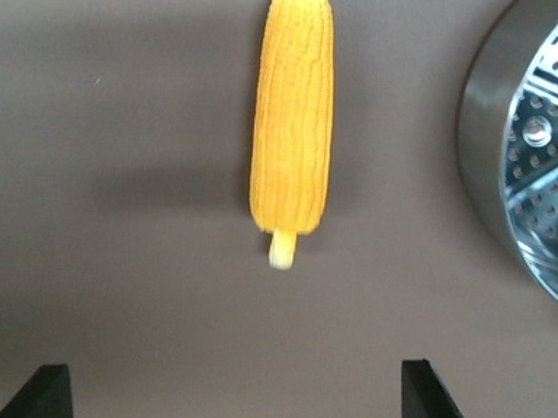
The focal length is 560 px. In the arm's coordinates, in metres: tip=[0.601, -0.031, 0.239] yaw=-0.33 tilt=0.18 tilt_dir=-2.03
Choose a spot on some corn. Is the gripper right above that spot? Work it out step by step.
Corn: pixel (289, 179)
Going straight down, the gripper lands at: (261, 172)
Offset right in the image: about 0.017 m
Offset up in the image: about -0.004 m
Image right, in the arm's axes = (cos(yaw), sin(yaw)) = (cos(-0.33), sin(-0.33)) = (0.946, -0.324)
Image up, in the arm's axes = (-sin(yaw), cos(yaw)) = (0.324, 0.946)
Move = offset right * image right + offset up * image up = 0.017 * (0.946, -0.324) + (-0.004) * (0.324, 0.946) = (0.015, -0.009) m
New position = tip + move = (0.601, -0.031) + (0.015, -0.009) = (0.616, -0.040) m
Distance to move = sqrt(0.015^2 + (-0.009)^2) = 0.017 m
Lined up (within 0.02 m)? 0.017 < 0.02, so yes
